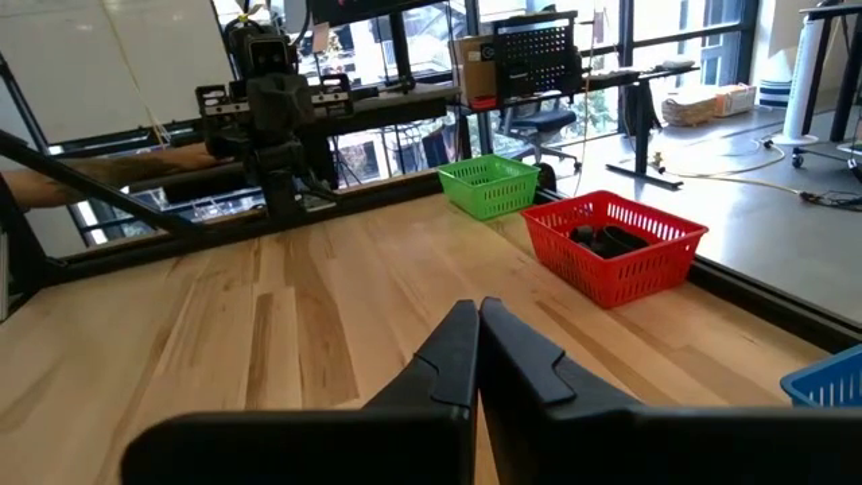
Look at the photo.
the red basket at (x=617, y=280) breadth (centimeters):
16.1
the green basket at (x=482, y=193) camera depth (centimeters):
60.7
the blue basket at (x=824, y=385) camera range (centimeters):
22.3
